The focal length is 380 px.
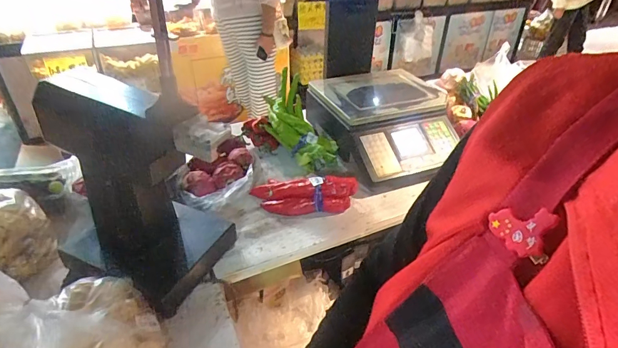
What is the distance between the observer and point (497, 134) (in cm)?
23.5

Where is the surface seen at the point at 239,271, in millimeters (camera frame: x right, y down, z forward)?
(-139, 196, 763)

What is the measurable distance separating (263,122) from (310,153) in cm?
19.0

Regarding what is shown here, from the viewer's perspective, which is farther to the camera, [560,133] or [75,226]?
[75,226]

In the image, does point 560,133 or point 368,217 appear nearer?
point 560,133

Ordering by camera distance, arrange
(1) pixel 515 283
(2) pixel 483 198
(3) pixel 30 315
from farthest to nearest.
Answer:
(3) pixel 30 315, (2) pixel 483 198, (1) pixel 515 283

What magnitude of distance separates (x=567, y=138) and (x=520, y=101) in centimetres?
4.0

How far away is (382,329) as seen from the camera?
0.813ft

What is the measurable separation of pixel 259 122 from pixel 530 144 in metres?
0.905

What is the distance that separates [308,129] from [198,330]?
58.0 centimetres

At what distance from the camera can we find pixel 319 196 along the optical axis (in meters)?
0.868

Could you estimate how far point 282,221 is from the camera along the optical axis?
87.7 centimetres

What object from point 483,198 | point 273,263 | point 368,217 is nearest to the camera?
point 483,198

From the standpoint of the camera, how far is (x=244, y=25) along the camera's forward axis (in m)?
1.850

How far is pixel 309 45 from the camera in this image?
8.760ft

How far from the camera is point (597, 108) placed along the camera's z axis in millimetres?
203

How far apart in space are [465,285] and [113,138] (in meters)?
0.506

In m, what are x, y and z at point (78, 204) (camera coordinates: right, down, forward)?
(-0.515, 0.068, 0.852)

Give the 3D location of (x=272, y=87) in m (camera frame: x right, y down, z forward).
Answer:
(-0.230, -0.539, 2.394)

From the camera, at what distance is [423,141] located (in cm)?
99.2

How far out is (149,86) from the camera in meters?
2.583

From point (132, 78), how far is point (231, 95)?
637mm
